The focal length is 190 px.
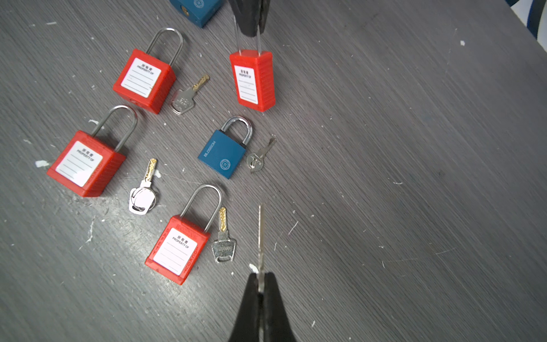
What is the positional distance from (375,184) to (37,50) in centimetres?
39.0

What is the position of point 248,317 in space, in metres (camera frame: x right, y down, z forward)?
(-0.004, 0.047, 0.066)

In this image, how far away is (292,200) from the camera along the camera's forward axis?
21.1 centimetres

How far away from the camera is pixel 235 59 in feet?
0.576

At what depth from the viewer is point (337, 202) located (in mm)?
217

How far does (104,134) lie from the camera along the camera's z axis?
0.196 meters

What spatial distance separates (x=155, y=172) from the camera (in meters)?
0.198

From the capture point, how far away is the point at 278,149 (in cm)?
21.5

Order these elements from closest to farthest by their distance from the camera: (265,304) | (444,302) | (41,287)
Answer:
(265,304) < (41,287) < (444,302)

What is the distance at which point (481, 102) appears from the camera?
0.839 ft

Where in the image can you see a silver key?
[260,233]

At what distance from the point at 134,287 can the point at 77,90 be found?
196 mm

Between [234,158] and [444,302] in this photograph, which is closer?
[234,158]

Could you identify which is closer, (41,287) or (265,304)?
(265,304)

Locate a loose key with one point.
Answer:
(223, 236)

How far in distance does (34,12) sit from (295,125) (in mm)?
299

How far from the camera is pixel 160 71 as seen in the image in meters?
0.189

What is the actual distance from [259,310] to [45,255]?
23.0 cm

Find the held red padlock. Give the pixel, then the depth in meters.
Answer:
[254, 80], 0.174 meters

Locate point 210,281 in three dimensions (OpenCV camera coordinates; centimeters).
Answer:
(-5.0, 10.3, 19.2)
